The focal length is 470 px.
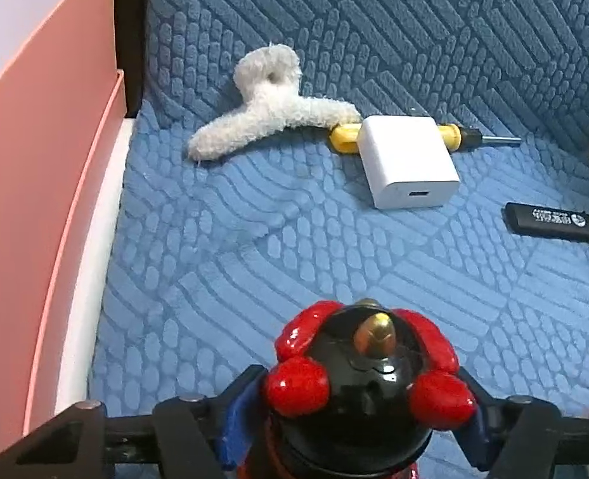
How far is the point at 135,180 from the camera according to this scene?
0.276 metres

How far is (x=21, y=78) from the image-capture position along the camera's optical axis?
14.5cm

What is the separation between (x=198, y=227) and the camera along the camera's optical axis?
0.257m

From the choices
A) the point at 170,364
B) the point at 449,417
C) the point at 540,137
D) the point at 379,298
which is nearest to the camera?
the point at 449,417

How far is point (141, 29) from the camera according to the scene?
27.3 centimetres

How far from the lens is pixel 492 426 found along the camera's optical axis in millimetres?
99

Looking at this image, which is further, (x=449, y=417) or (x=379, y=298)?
(x=379, y=298)

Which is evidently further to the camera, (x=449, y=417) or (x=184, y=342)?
(x=184, y=342)

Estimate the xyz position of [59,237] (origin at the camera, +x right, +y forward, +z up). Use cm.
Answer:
(-10.9, 20.1, 0.2)

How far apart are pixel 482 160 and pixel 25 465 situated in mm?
342

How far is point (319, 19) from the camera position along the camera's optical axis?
0.942ft

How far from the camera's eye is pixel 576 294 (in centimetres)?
25.8

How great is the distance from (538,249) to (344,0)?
0.205 meters

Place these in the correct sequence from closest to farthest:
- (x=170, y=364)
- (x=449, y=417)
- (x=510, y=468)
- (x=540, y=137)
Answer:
(x=510, y=468) < (x=449, y=417) < (x=170, y=364) < (x=540, y=137)

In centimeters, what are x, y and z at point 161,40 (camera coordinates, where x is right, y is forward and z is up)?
(-8.6, 27.5, 12.5)

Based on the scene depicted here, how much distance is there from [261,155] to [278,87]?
0.044m

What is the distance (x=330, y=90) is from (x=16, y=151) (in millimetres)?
226

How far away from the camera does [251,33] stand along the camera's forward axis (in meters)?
0.287

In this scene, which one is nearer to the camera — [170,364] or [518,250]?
[170,364]

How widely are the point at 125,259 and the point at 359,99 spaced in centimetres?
19.6

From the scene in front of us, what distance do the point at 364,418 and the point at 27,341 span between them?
0.431 ft

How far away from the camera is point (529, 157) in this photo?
0.349m

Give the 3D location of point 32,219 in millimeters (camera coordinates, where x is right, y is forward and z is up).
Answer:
(-105, 169, 9)
